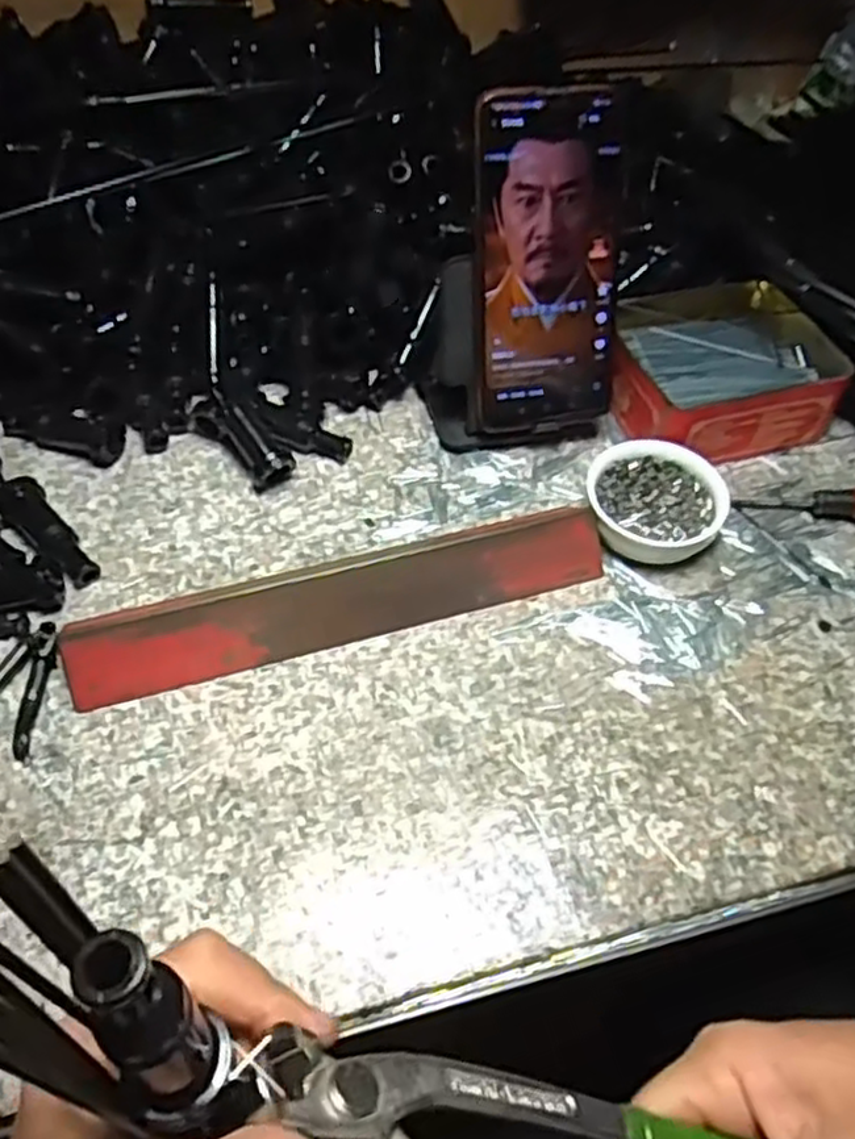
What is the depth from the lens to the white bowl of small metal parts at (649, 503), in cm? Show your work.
Opposite edges: (587, 501), (730, 501)
Actual size across the view ≈ 7.5 cm
Size in the image = 730 - 587 = 143 px
Focal length ≈ 880 px
Distance = focal length · actual size / size in the image = 880 · 7.5 / 143 = 46.2 cm
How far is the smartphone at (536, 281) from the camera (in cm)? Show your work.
Opposite edges: (549, 87), (543, 429)
Actual size across the view ≈ 17.9 cm
Size in the image = √((549 - 543)² + (429 - 87)²) = 342 px
Distance = focal length · actual size / size in the image = 880 · 17.9 / 342 = 46.1 cm
